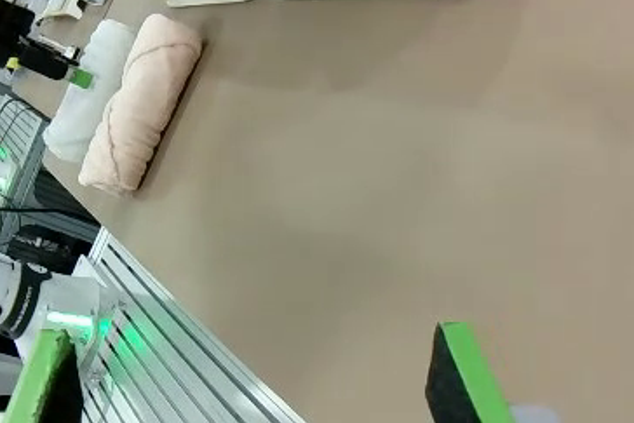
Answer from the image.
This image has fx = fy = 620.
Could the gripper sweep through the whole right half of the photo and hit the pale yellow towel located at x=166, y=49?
no
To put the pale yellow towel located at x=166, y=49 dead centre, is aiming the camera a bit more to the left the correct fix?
yes
